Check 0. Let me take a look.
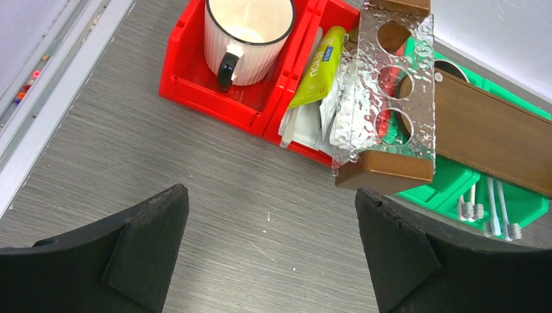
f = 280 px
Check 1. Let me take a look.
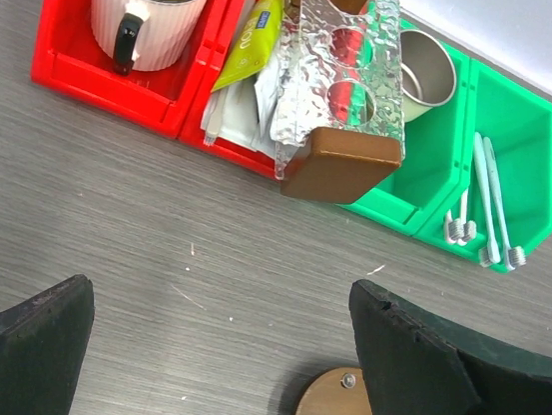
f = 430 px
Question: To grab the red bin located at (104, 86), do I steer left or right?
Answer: left

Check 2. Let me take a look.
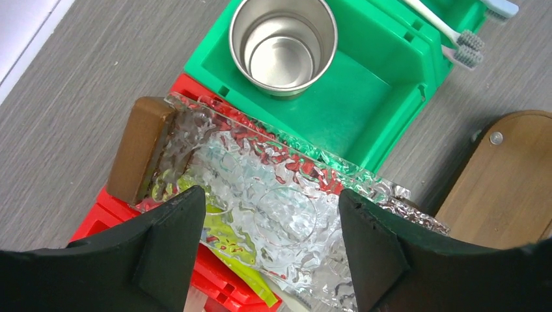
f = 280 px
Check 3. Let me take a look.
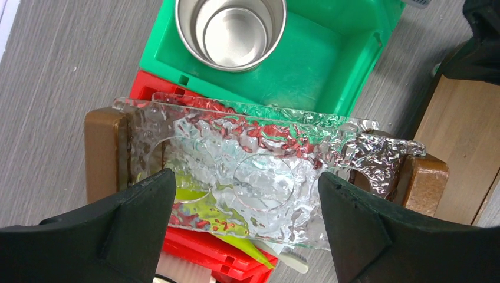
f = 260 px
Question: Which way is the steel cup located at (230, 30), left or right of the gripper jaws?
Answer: left

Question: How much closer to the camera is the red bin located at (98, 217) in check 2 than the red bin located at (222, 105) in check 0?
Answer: 8.8cm

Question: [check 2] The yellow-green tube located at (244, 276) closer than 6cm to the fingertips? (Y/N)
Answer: N

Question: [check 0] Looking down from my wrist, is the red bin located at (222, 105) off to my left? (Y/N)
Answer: Y

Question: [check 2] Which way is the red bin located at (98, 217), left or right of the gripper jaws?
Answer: left

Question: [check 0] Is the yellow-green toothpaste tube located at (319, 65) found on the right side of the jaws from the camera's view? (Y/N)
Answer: Y

